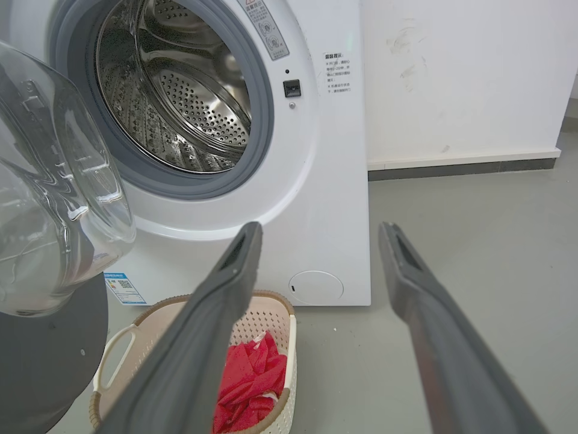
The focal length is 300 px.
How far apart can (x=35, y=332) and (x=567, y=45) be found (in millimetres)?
1279

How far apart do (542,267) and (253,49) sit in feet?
2.59

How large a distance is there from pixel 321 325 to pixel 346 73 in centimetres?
51.9

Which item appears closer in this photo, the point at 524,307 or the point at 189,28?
the point at 524,307

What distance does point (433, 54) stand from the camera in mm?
846

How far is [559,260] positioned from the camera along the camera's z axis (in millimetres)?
663

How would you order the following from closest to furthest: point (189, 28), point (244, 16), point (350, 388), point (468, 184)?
point (244, 16), point (350, 388), point (189, 28), point (468, 184)

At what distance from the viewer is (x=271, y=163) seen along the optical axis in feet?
1.61

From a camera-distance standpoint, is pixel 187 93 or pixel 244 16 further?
pixel 187 93

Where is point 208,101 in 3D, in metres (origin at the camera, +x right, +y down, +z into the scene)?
(-0.225, -0.322, 0.847)

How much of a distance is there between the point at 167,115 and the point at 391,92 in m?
0.69

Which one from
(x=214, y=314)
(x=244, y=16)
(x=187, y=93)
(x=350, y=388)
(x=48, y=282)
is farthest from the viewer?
(x=187, y=93)

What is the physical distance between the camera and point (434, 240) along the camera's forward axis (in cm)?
80.8

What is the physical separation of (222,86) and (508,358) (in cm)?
90.7

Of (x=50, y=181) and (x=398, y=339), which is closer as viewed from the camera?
(x=50, y=181)

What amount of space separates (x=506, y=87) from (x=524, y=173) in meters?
0.32

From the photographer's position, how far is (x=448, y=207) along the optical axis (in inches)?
35.90

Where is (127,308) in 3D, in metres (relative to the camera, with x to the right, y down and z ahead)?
(-0.427, 0.244, 0.821)

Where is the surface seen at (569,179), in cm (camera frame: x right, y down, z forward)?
(94.3, -12.7, 90.4)

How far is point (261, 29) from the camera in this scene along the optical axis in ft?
1.24

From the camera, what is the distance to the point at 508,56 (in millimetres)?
809

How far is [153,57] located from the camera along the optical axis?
0.81m

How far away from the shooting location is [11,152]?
236 mm
